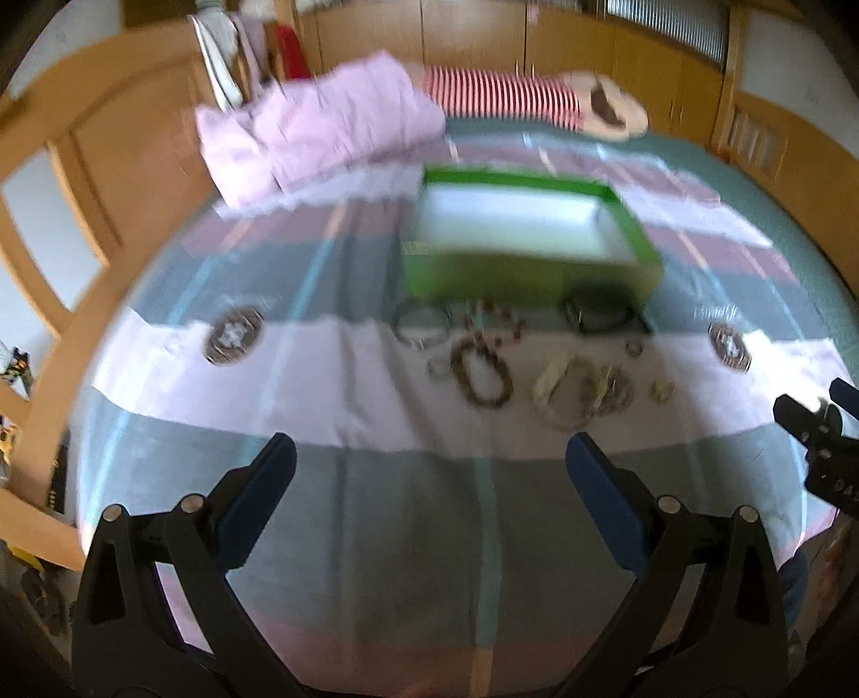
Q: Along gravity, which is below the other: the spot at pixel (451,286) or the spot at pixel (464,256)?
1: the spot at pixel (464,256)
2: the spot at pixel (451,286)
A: 2: the spot at pixel (451,286)
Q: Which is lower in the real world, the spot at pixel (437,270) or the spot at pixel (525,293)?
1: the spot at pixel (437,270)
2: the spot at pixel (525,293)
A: 2: the spot at pixel (525,293)
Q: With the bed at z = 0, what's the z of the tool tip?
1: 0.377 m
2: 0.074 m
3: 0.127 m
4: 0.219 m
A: 3: 0.127 m
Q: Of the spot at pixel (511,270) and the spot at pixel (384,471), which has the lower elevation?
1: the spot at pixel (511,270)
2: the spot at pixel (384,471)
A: 2: the spot at pixel (384,471)
